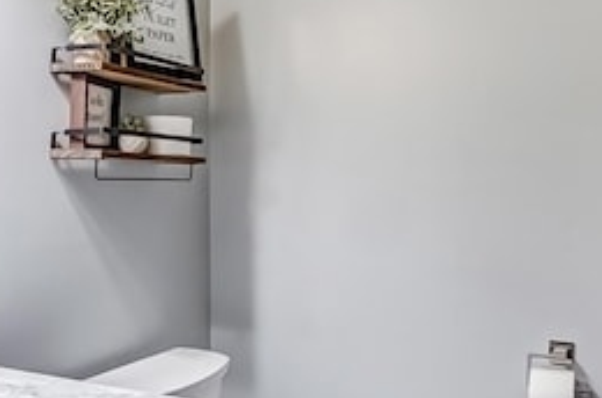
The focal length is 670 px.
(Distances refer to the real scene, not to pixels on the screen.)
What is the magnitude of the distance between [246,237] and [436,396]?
0.75m

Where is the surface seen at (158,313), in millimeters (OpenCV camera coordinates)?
(-420, 334, 1951)

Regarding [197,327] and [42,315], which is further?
[197,327]

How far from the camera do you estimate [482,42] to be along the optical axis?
1840 millimetres

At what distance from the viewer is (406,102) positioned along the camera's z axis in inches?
75.9

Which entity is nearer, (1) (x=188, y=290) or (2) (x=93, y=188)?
(2) (x=93, y=188)

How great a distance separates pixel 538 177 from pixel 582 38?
368mm

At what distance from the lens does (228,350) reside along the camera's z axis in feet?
7.21

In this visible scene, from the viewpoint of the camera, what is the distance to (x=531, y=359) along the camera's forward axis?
5.85 ft

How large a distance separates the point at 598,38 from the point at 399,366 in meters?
1.02

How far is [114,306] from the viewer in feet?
5.81

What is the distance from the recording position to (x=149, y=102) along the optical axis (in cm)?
191

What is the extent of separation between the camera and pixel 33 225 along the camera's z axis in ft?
5.00

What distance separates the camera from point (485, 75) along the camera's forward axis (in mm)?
1839

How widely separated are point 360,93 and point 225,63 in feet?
1.57

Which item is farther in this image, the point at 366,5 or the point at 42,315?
the point at 366,5

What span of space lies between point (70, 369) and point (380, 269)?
0.89 metres

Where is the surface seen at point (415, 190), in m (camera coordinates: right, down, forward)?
(0.32, -0.02, 1.92)

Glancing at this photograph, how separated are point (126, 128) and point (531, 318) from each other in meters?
1.16

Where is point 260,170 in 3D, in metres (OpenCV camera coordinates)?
(-0.13, -0.09, 2.14)

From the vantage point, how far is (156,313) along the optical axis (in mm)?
1940
